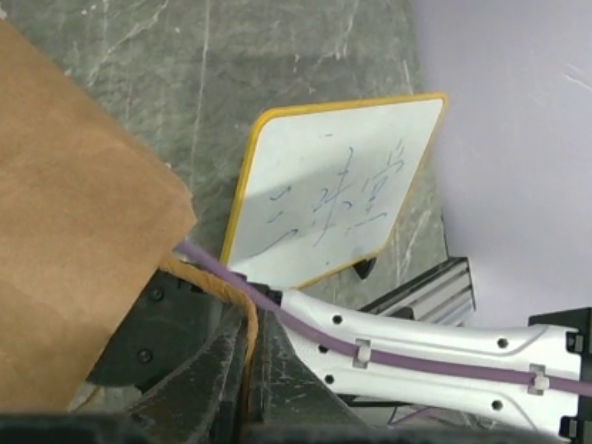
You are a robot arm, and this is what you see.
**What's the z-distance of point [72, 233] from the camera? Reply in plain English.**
Point [72, 233] appears at a camera distance of 15.8 centimeters.

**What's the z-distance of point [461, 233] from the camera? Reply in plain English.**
Point [461, 233] appears at a camera distance of 93.0 centimeters.

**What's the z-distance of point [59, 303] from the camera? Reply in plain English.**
Point [59, 303] appears at a camera distance of 14.9 centimeters.

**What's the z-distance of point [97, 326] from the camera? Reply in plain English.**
Point [97, 326] appears at a camera distance of 15.1 centimeters.

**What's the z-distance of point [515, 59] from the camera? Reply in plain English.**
Point [515, 59] appears at a camera distance of 80.9 centimeters.

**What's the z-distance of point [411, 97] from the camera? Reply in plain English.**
Point [411, 97] appears at a camera distance of 56.7 centimeters.

